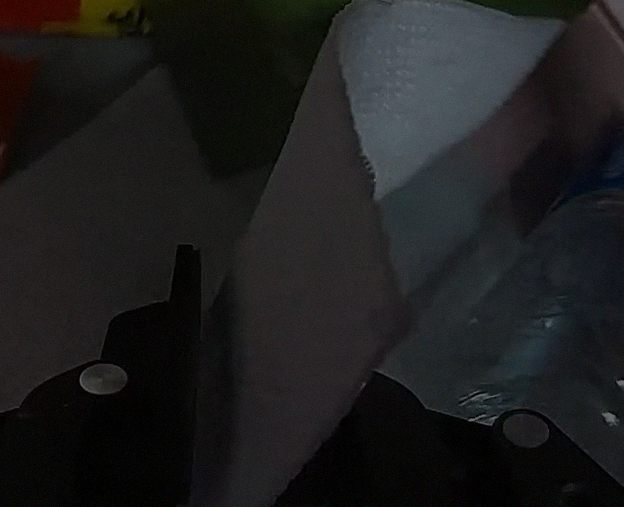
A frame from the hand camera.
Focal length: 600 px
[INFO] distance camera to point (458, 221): 18.5 cm.
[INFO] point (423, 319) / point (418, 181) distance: 4.2 cm.
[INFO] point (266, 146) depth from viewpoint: 11.7 cm.
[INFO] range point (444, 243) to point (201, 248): 7.5 cm.
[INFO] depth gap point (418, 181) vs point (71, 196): 4.5 cm.
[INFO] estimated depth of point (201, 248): 14.7 cm.
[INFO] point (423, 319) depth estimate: 17.2 cm.
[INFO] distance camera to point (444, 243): 18.1 cm.
